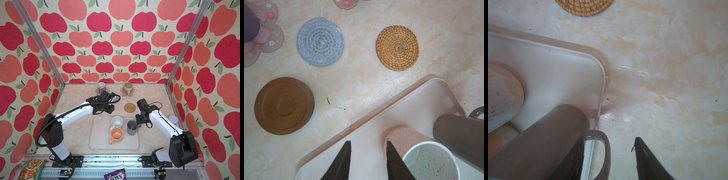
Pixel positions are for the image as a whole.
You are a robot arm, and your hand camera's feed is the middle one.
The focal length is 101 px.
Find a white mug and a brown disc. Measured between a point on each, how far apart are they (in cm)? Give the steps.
White mug: at (405, 140), depth ≈ 15.2 cm
Brown disc: at (283, 106), depth ≈ 20.8 cm
Difference in the image plane ≈ 23.5 cm
Depth difference = 20.8 − 15.2 = 5.6 cm
Straight-line distance = √(difference in the image plane² + depth difference²) = √(23.5² + 5.6²) = 24.2 cm
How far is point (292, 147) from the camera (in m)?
0.208
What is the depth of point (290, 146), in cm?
20.8
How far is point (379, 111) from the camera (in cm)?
23.1
